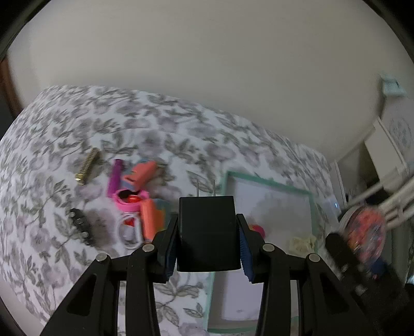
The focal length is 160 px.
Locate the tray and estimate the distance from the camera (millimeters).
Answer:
(269, 186), 321 millimeters

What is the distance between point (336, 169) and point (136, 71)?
2.539 feet

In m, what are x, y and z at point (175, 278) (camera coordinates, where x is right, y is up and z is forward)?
(-0.048, -0.158, 0.210)

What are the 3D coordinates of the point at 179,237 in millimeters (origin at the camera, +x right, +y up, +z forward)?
(-17, -37, 93)

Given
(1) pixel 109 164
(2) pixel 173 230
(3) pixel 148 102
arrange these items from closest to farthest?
(2) pixel 173 230
(1) pixel 109 164
(3) pixel 148 102

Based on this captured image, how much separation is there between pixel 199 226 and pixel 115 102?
0.441 m

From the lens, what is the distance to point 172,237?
0.087 meters

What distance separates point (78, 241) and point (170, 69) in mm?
460

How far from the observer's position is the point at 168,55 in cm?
32.4

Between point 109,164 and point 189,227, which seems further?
point 109,164

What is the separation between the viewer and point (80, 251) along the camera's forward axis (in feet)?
0.605

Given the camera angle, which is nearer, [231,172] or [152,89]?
[231,172]

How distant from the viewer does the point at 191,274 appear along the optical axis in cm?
21.9

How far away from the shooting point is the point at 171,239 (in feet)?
0.276

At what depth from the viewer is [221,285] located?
0.710 ft

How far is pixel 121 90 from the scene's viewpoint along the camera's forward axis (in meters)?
0.393

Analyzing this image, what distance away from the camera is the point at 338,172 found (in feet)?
1.468

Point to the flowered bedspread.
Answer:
(65, 124)

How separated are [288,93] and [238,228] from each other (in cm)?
42.3
